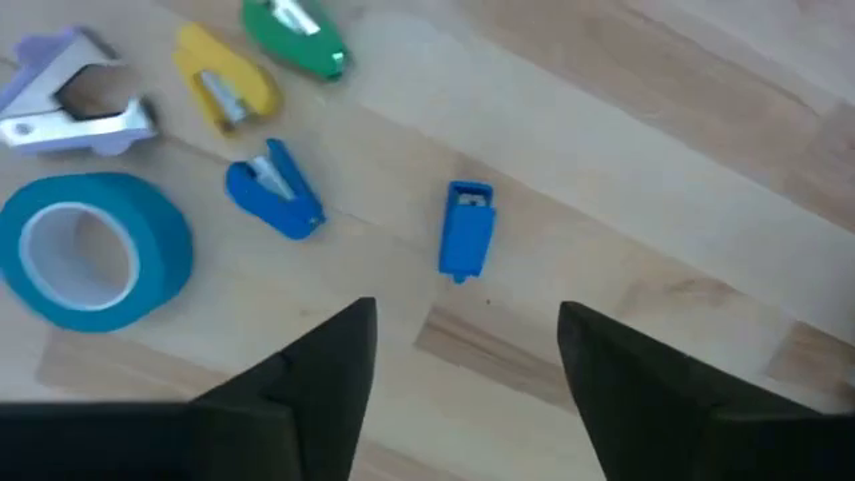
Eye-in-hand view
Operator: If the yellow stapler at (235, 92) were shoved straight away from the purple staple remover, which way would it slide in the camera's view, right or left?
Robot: right
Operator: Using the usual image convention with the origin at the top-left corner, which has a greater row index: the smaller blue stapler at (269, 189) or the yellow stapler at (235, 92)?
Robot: the smaller blue stapler
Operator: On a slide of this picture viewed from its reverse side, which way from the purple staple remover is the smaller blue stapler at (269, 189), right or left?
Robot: left
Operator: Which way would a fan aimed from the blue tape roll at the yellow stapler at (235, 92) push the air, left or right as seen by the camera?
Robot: right
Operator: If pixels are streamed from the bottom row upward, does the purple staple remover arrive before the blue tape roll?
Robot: no
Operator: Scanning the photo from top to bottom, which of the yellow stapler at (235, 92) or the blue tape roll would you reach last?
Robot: the blue tape roll
